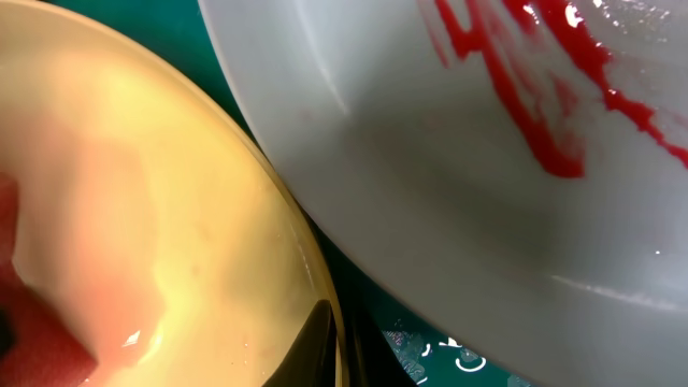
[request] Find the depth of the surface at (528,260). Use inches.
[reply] The surface at (528,260) sits about 3.5 in away.
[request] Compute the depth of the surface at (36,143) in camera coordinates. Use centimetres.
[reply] 11.4 cm from the camera.
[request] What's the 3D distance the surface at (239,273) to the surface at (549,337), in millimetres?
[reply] About 86 mm.
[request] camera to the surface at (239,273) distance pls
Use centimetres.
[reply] Approximately 10.6 cm.
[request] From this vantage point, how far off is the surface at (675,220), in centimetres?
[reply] Maybe 7.5 cm.
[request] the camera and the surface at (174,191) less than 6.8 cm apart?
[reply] no
